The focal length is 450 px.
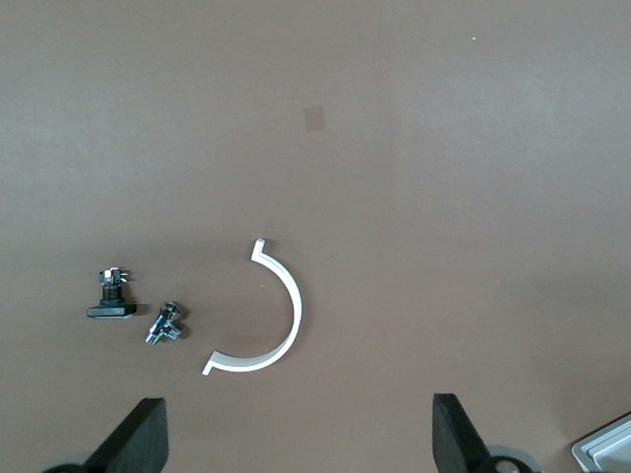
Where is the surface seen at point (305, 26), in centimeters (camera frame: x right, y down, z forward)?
(-1.3, -25.6, 54.7)

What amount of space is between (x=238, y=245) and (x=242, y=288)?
0.189ft

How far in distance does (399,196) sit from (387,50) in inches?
7.01

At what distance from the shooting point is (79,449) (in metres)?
0.646

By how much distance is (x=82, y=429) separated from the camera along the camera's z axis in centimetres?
64.2

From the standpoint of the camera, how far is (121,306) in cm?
59.5

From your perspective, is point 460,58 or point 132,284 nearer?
point 460,58

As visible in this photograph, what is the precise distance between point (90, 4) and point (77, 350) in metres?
0.449

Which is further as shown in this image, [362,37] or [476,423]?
[476,423]

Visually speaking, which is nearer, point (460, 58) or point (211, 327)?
point (460, 58)

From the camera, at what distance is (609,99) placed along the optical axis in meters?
0.538

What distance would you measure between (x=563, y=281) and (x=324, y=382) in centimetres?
34.2

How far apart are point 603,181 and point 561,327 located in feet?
0.644

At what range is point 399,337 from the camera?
1.956 ft

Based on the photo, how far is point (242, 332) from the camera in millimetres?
608

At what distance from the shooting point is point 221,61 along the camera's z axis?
559 mm

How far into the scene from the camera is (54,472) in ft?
0.351

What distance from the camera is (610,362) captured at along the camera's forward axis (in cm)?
58.4

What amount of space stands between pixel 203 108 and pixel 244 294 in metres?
0.243

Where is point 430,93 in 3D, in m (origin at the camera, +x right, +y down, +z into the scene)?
(0.142, -0.176, 0.550)

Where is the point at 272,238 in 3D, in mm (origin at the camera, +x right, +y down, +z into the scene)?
(-56, 2, 587)
